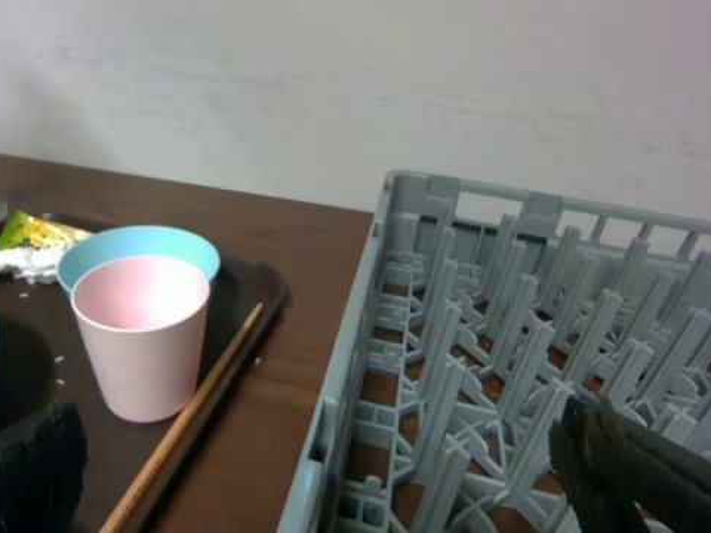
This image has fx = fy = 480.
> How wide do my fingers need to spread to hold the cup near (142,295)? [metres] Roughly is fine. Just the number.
0.06
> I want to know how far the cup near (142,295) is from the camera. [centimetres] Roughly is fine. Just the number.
30
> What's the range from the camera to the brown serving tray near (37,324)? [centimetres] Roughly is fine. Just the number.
36
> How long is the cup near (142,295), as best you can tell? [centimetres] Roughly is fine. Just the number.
10
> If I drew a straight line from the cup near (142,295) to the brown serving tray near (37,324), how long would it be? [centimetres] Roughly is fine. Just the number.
12
